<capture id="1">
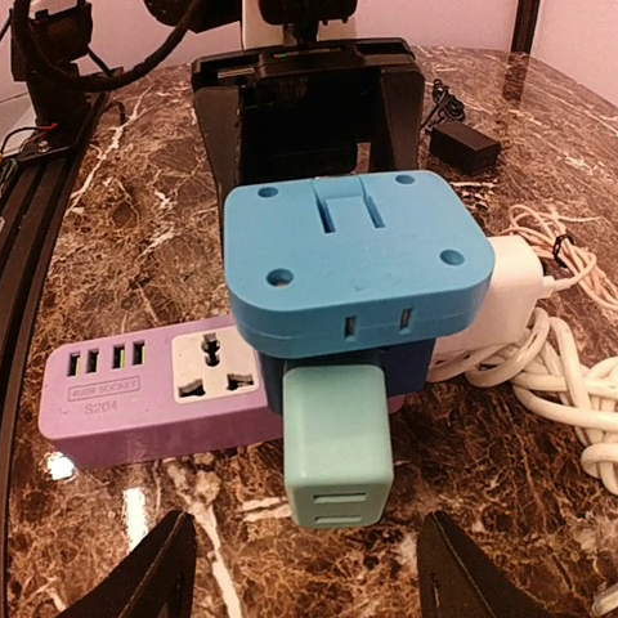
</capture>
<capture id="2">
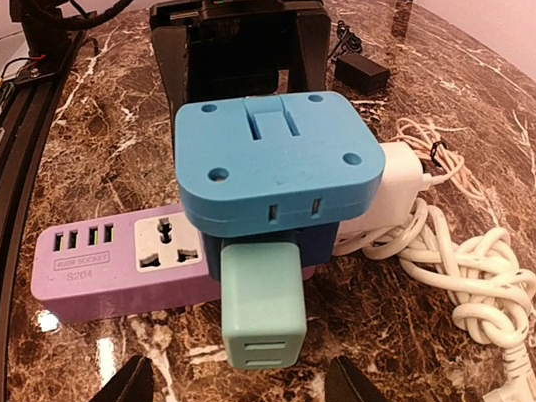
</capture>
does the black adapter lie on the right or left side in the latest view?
Right
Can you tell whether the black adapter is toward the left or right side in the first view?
Right
